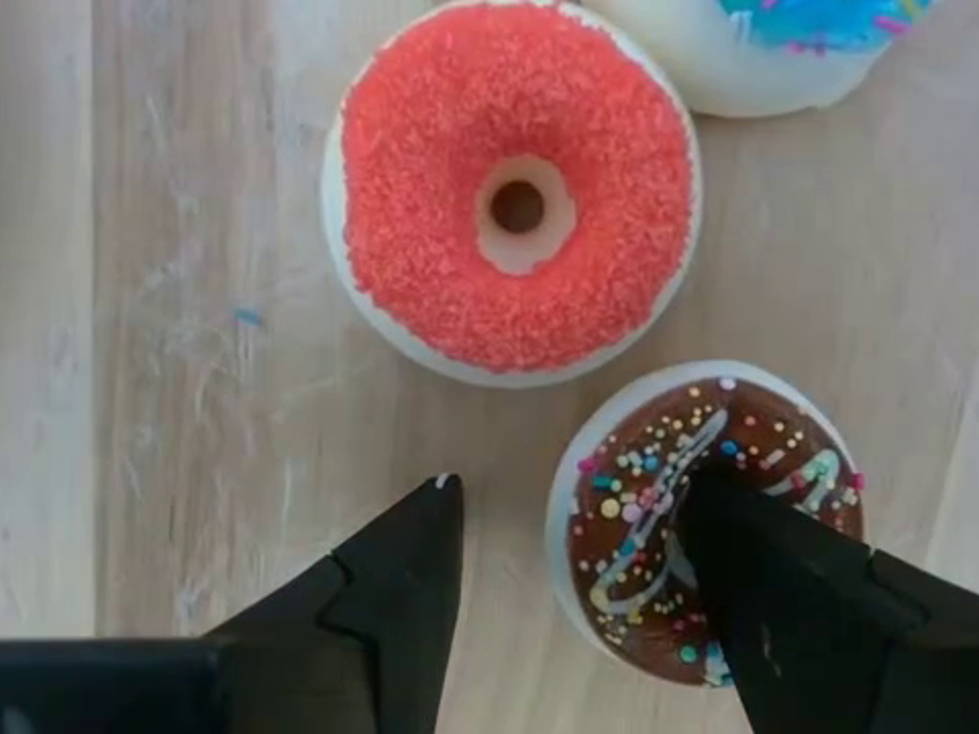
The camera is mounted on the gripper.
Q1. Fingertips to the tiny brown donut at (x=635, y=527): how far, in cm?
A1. About 2.0 centimeters

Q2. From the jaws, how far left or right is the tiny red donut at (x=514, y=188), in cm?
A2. 0.9 centimeters to the left

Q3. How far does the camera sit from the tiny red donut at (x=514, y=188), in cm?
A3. About 8.0 centimeters

